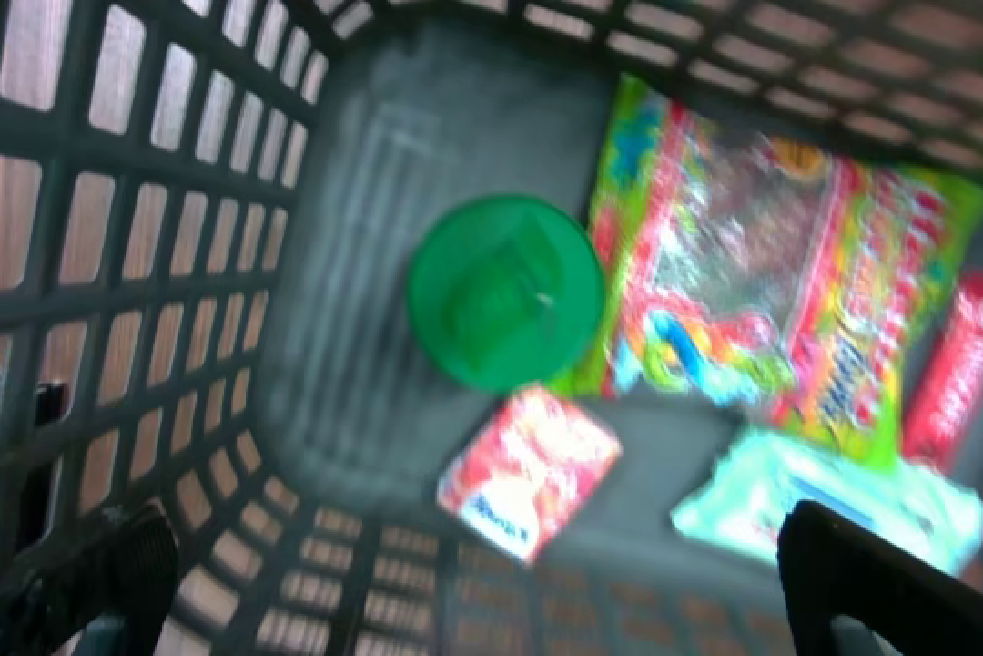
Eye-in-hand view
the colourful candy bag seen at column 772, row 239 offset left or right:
right by 12.5 cm
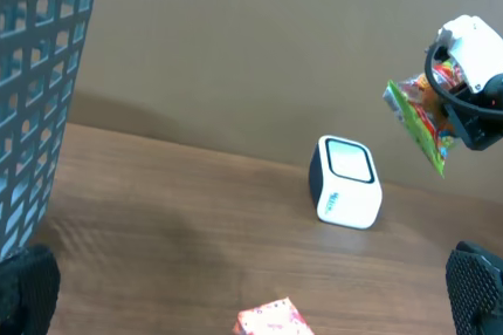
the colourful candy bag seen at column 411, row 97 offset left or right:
right by 18.3 cm
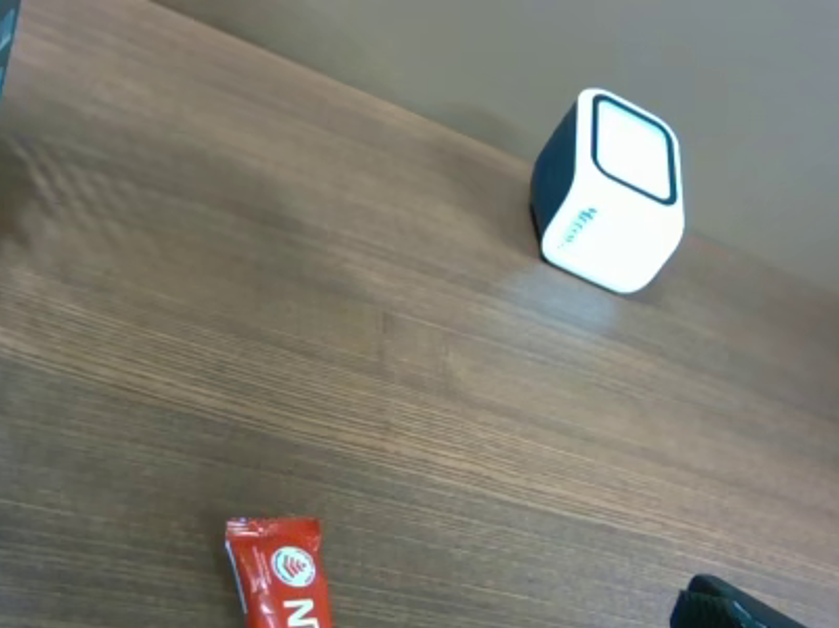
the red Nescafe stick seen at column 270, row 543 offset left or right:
left by 1.9 cm
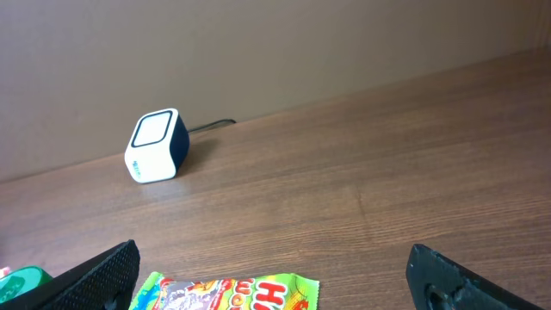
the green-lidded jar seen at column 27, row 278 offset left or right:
left by 21.4 cm
